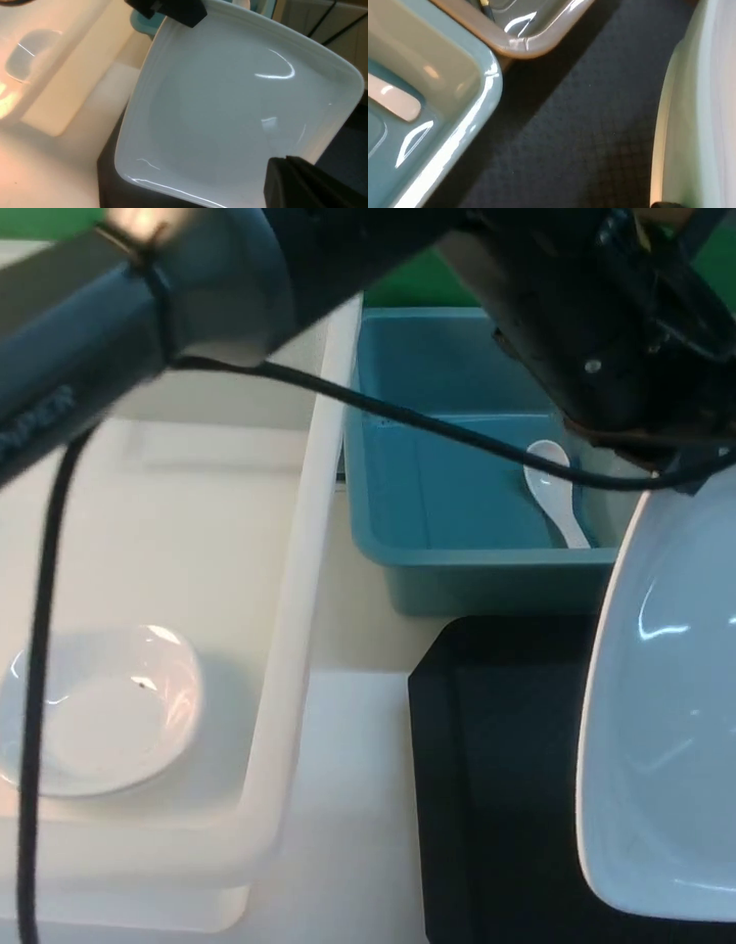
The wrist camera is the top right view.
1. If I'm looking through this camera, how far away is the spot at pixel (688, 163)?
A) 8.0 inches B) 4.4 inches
B
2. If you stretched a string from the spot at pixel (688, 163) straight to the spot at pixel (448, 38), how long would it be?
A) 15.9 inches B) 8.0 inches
B
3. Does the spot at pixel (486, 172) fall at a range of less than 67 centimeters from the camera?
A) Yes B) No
A
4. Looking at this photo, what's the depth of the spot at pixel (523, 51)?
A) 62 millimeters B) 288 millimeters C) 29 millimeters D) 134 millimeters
B
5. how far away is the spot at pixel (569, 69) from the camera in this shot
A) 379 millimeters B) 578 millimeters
A
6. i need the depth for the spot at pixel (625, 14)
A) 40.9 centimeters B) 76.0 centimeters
A
